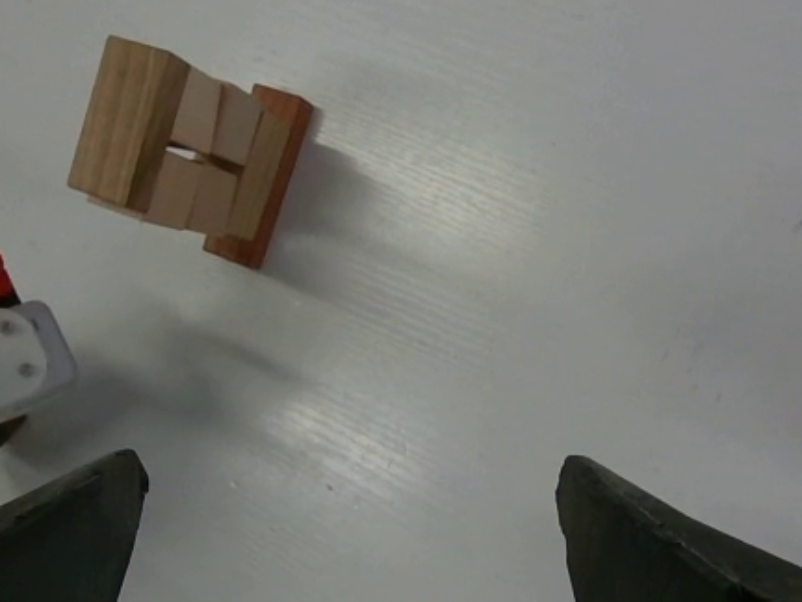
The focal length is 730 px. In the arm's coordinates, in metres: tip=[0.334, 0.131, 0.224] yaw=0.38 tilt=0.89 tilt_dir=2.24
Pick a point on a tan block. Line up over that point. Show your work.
Tan block: at (138, 93)
Spot straight below the gripper: (516, 403)
Error right in the image ~ -0.120 m
Error up in the image ~ 0.120 m
Image right, in the arm's axes = (cos(yaw), sin(yaw)) = (cos(0.38), sin(0.38)) = (0.929, 0.371)
Image up, in the arm's axes = (-sin(yaw), cos(yaw)) = (-0.371, 0.929)
Move = error right * image right + error up * image up = -0.120 * (0.929, 0.371) + 0.120 * (-0.371, 0.929) = (-0.156, 0.067) m
Target = tip + move = (0.334, 0.131) + (-0.156, 0.067) = (0.178, 0.198) m
Distance to move = sqrt((-0.156)**2 + 0.067**2) = 0.170 m
Lined up to begin with (within 0.02 m)? 0.170 >= 0.02, so no
